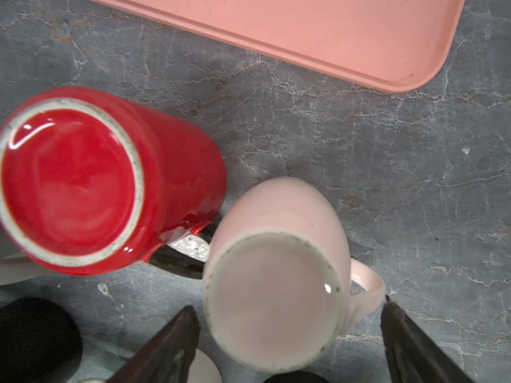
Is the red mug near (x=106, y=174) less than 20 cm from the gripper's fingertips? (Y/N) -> Y.
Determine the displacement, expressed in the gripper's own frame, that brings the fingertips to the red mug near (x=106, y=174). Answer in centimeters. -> left by 8.1, up by 4.8, forward by 3.3
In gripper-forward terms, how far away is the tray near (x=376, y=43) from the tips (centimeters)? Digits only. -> 13.4
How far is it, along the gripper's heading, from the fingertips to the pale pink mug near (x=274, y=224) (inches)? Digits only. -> 0.3
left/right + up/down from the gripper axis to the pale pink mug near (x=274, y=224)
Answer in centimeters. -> left by 0.4, up by 4.0
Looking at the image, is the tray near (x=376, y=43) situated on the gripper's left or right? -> right
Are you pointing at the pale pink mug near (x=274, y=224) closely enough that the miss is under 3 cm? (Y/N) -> N.
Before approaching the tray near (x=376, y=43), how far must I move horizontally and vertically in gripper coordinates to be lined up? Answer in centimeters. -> right by 6.8, up by 10.4
